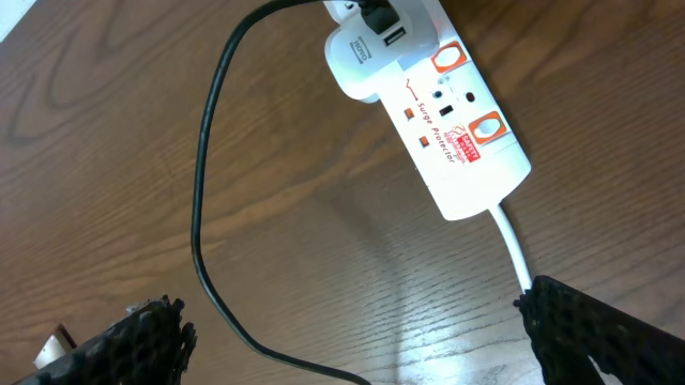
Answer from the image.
* **the white adapter at column 405, row 65 axial distance ahead of gripper:** 15.2 cm
* **the white adapter at column 405, row 65 left-right relation to gripper:** Right
* **Cam-frame fingertip up/down to face the white adapter at column 405, row 65:** Up
